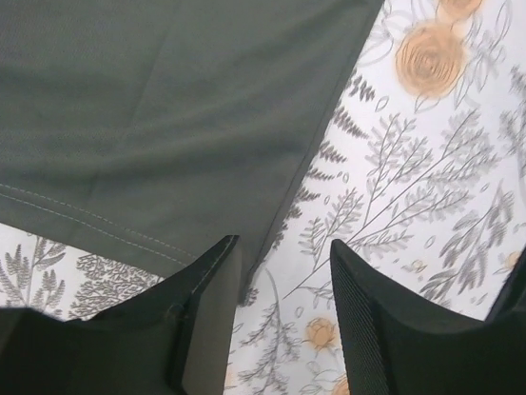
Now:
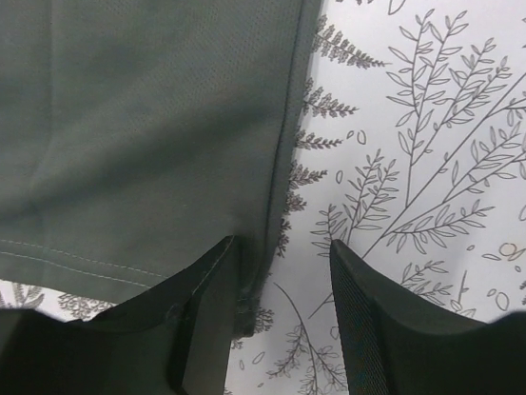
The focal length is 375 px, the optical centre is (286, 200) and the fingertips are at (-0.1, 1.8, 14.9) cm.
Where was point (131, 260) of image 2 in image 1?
[159, 234]
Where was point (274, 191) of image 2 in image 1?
[284, 202]
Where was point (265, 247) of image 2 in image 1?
[267, 240]
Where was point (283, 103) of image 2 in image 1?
[308, 145]
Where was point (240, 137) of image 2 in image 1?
[272, 161]
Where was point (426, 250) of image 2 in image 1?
[370, 258]
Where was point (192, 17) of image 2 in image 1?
[261, 79]
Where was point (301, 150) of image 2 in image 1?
[307, 178]
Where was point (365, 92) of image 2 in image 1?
[354, 151]
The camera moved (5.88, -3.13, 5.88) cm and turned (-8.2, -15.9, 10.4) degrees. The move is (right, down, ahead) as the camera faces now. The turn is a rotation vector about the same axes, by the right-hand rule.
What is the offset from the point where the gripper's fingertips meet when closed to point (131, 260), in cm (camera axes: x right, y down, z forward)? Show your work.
Same point in image 1: (159, 234)
Lens distortion: small
With the camera's turn undone = (159, 234) rotated by (8.2, 15.9, -10.4) degrees = (271, 192)
Disparity in x = 271 − 131 = 140 px
Pixels from centre = 271 − 286 = -15 px
Depth = (focal length × move right − pixels from centre × move ahead) / disparity = (375 × 5.88 − (-15) × 5.88) / 140 = (2205 − (-88.2)) / 140 = 2293.2 / 140 = 16.4 cm
Right of the camera = (x − centre x) × depth / focal length = (131 − 286) × 16.4 / 375 = -6.8 cm
Down from the camera = (y − centre y) × depth / focal length = (260 − 200) × 16.4 / 375 = 2.6 cm
Offset = (right, down, depth) − fingertips = (-6.8, 2.6, 16.4) − (-0.1, 1.8, 14.9) = (-6.7, 0.8, 1.5) cm
If I closed now, would that point be between the fingertips? no
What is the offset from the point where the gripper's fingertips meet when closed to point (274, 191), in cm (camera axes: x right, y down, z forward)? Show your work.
Same point in image 1: (284, 202)
Lens distortion: small
With the camera's turn undone = (284, 202) rotated by (8.2, 15.9, -10.4) degrees = (386, 138)
Disparity in x = 386 − 274 = 112 px
Pixels from centre = 386 − 286 = 100 px
Depth = (focal length × move right − pixels from centre × move ahead) / disparity = (375 × 5.88 − 100 × 5.88) / 112 = (2205 − 588) / 112 = 1617 / 112 = 14.4 cm
Right of the camera = (x − centre x) × depth / focal length = (274 − 286) × 14.4 / 375 = -0.5 cm
Down from the camera = (y − centre y) × depth / focal length = (191 − 200) × 14.4 / 375 = -0.3 cm
Offset = (right, down, depth) − fingertips = (-0.5, -0.3, 14.4) − (-0.1, 1.8, 14.9) = (-0.4, -2.1, -0.5) cm
If I closed now, would that point be between the fingertips? maybe
